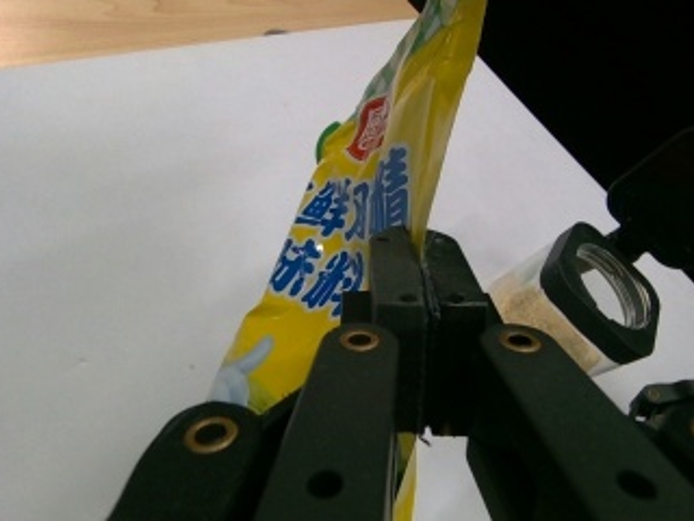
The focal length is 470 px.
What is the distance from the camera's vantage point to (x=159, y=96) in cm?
29.4

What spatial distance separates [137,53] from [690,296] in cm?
55.9

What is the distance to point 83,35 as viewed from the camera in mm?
316

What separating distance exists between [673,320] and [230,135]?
0.439m

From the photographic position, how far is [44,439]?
7.10 inches

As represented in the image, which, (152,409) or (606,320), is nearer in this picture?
(152,409)

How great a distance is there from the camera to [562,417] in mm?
57

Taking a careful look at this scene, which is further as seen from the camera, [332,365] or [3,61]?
[3,61]

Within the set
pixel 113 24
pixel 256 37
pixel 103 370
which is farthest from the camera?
pixel 256 37

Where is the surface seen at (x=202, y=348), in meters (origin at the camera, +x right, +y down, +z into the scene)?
(-0.068, 0.042, 0.226)

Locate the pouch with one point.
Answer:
[380,185]

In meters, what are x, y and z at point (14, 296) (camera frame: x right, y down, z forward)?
(-0.140, 0.015, 0.201)

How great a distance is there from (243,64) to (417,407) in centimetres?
32.5

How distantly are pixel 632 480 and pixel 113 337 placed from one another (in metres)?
0.210

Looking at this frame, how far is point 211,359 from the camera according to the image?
225 millimetres

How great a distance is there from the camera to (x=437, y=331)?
84 mm

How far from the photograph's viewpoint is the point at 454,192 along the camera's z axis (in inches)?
15.22

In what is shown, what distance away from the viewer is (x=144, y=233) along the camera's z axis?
0.796ft
